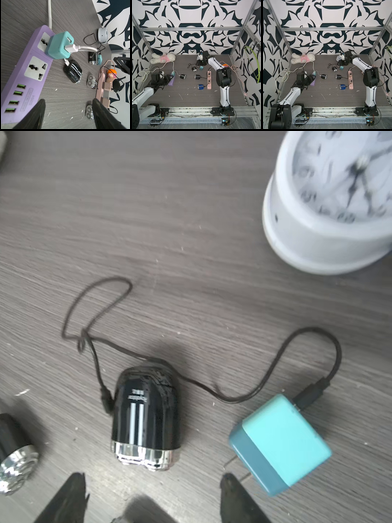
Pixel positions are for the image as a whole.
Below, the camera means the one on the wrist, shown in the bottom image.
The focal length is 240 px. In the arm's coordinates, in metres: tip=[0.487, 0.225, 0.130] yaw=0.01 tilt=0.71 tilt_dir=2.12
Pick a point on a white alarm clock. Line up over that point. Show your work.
White alarm clock: at (352, 201)
Spot straight below the gripper: (217, 431)
Gap right in the picture ≈ 0.082 m
Gap up in the picture ≈ 0.122 m
Picture right, in the arm's axes = (cos(yaw), sin(yaw)) = (cos(0.01), sin(0.01)) = (1.000, 0.010)
Picture up, in the arm's axes = (-sin(yaw), cos(yaw)) = (-0.010, 1.000)
Move = gap right × picture right + gap up × picture up = 0.082 × (1.000, 0.010) + 0.122 × (-0.010, 1.000) = (0.081, 0.123) m
New position = tip + move = (0.487, 0.225) + (0.081, 0.123) = (0.568, 0.348) m
Distance to move = √(0.081² + 0.123²) = 0.147 m
Lined up to begin with (within 0.02 m)? 0.147 ≥ 0.02, so no
